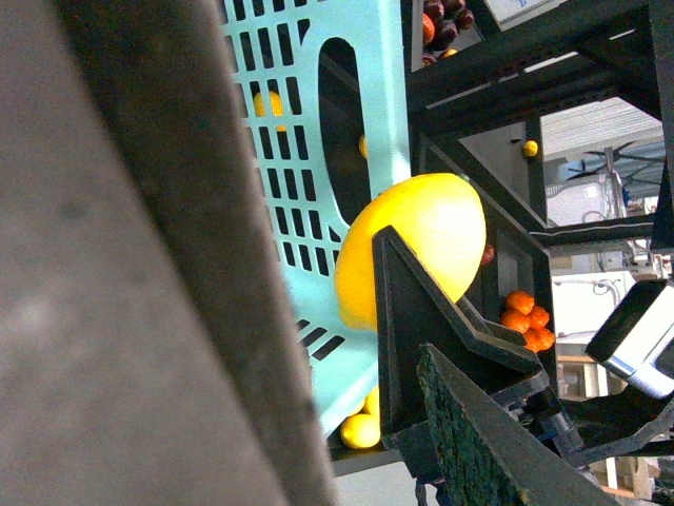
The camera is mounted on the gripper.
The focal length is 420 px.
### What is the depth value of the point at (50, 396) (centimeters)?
Approximately 9.8 cm.

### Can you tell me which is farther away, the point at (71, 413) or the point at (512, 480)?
The point at (71, 413).

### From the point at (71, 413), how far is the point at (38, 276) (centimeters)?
Approximately 3.4 cm.

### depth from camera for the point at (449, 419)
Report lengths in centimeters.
Approximately 8.4 cm.

